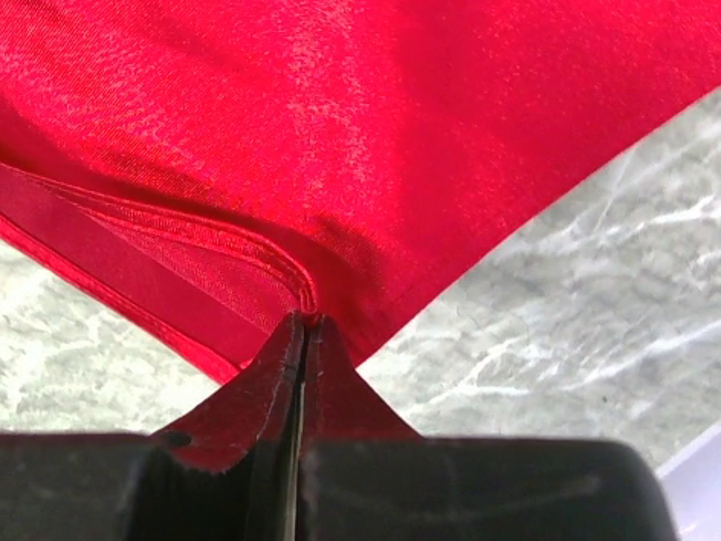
1. please estimate depth for pixel column 147, row 87
I need it in cm.
16.0
2. How far is it from pixel column 246, row 226 over to pixel column 672, row 242? I need it in cm.
14.3
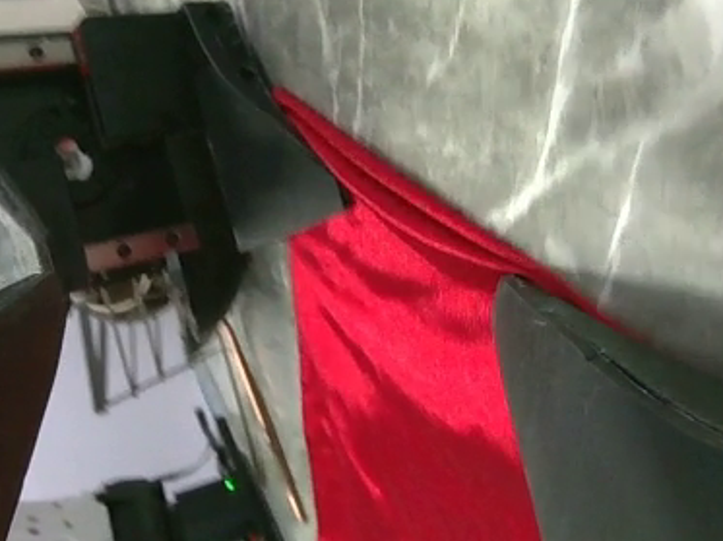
3. please estimate depth for pixel column 351, row 10
I need it in cm.
19.4
4. How far is it from pixel column 594, row 169 over to pixel column 549, row 31? I need it in cm.
2.3
